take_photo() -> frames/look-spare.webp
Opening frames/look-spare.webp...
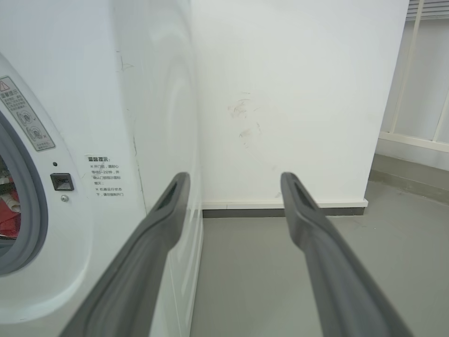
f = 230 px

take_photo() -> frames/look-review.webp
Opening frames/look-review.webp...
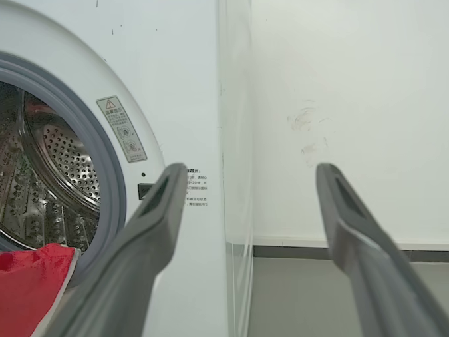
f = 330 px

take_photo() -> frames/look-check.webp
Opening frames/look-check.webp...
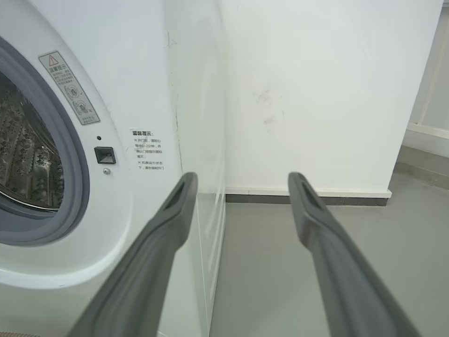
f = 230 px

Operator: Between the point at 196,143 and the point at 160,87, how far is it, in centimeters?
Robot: 12.3 cm
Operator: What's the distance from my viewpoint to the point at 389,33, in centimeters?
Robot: 67.6 cm
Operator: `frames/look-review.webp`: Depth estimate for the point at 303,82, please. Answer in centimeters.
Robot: 91.5 cm
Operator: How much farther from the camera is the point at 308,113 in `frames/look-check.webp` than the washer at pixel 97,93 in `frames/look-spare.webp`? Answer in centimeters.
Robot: 61.0 cm
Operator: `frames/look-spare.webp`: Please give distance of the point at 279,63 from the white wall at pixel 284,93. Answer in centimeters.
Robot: 10.3 cm
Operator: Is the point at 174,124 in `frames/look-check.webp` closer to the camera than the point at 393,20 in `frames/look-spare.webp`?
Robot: Yes
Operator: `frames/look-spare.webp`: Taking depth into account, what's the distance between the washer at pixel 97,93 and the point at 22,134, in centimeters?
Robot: 11.6 cm
